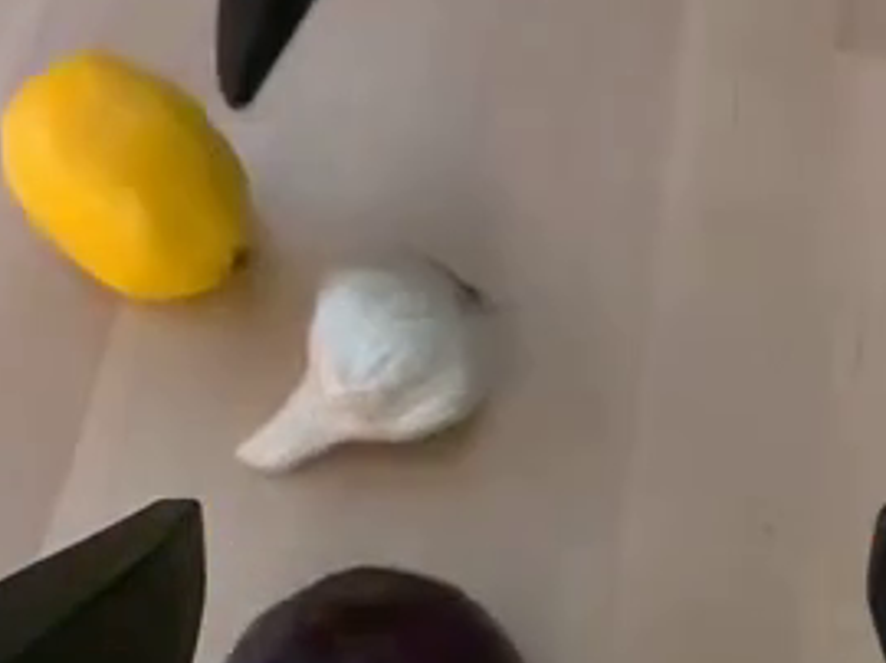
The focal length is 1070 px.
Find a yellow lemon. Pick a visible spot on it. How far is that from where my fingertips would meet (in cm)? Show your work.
Where the fingertips would meet: pixel (551, 548), depth ~ 11.0 cm
Yellow lemon: pixel (126, 175), depth ~ 24.6 cm
Ahead = object depth - fingertip depth = 24.6 - 11.0 = 13.6 cm
Right of the fingertips ~ -8.6 cm
Down from the fingertips ~ -6.2 cm
Distance = sqrt(ahead**2 + right**2 + down**2) = sqrt(13.6**2 + (-8.6)**2 + (-6.2)**2) = 17.2 cm
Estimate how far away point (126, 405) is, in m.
0.273
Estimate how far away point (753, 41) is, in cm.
31.9
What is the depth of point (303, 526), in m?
0.265
